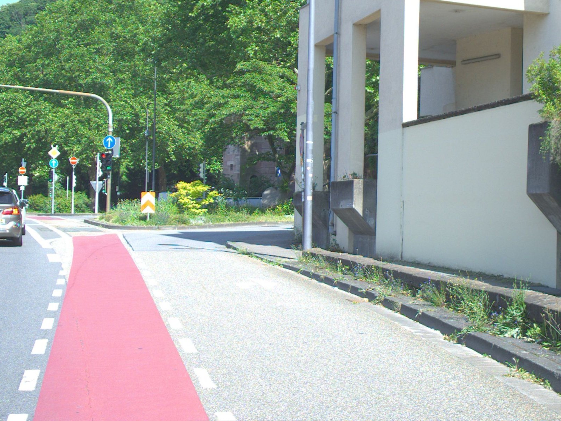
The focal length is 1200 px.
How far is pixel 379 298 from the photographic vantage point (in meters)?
16.9

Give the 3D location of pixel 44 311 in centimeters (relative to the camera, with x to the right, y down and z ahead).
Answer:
(-296, 125, 1503)

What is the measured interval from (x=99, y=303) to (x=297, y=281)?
16.1 ft

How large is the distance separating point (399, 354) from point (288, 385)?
2048 mm

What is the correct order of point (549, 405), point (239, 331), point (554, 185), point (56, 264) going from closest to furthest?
point (549, 405), point (239, 331), point (554, 185), point (56, 264)

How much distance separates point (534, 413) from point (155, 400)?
2.74 metres

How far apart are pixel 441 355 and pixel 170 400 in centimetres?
341

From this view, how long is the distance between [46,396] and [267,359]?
2.58 metres

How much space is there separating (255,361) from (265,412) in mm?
2325

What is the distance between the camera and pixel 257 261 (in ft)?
85.2

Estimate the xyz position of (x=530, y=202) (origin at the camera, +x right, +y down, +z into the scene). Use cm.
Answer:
(393, -12, 1888)

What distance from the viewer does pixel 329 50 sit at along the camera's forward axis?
31310mm

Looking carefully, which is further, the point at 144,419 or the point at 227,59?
the point at 227,59

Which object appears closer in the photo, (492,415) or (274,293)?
(492,415)

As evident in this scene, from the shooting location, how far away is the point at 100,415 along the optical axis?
8260 mm

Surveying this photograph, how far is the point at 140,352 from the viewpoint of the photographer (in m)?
11.4

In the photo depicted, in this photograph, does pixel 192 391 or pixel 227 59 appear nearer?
pixel 192 391

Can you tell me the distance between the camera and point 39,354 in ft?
36.7

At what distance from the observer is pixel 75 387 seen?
9.41 metres

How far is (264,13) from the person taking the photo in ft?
197

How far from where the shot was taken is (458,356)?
37.2ft

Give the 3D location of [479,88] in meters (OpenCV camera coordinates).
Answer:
(4.97, -3.04, 30.05)

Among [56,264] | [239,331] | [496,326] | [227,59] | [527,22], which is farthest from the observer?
[227,59]
